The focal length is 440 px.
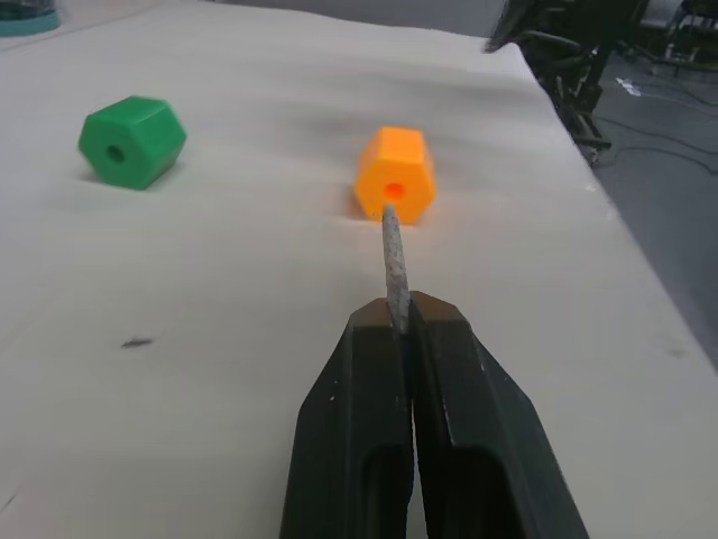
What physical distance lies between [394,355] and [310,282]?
79 mm

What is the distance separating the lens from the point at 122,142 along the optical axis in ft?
0.55

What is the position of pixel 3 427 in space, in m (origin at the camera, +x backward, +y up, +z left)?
(-0.099, -0.036, 0.081)

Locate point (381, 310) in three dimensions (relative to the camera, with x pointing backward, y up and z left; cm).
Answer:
(-8.7, -0.8, -0.5)

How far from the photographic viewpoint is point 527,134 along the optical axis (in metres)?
0.28

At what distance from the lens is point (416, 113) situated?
285 millimetres

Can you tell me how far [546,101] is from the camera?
33.3 centimetres

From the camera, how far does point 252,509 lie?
90 millimetres

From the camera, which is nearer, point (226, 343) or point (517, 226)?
point (226, 343)

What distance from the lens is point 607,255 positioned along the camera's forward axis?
17.8 centimetres

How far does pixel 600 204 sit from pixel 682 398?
11.3cm

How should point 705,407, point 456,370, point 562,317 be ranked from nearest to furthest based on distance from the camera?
point 456,370, point 705,407, point 562,317

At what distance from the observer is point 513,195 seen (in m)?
0.21

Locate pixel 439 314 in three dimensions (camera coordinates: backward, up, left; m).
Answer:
(-0.082, -0.009, -0.015)

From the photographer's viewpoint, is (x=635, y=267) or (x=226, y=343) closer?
(x=226, y=343)

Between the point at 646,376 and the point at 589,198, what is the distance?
0.11 m

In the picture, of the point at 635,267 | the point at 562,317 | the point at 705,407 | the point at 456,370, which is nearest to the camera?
the point at 456,370

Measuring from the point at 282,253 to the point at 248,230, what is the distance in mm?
19

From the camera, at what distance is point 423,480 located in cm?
6.8

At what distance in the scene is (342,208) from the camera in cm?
18.6

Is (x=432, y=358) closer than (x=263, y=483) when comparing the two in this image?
Yes

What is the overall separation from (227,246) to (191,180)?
53 millimetres
